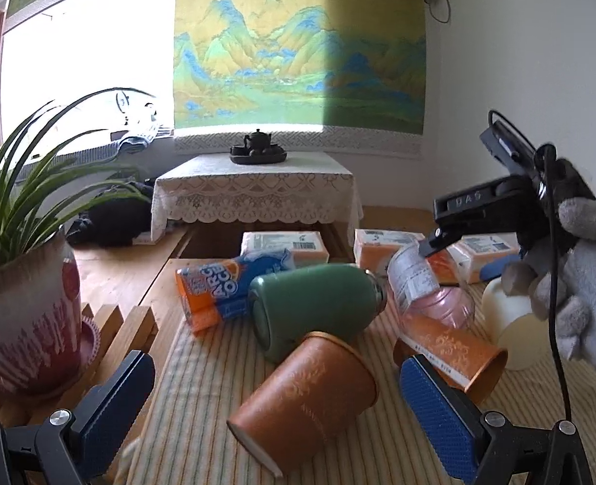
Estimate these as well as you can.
The distance between the lens and the surface at (360,382) is 18 centimetres.
The distance of the surface at (141,22) from the surface at (360,382) is about 243 centimetres.
Along the camera's viewing axis, the surface at (299,181) is 103 centimetres out.
In the comparison between the surface at (446,166) and the surface at (218,349), the closer to the camera is the surface at (218,349).
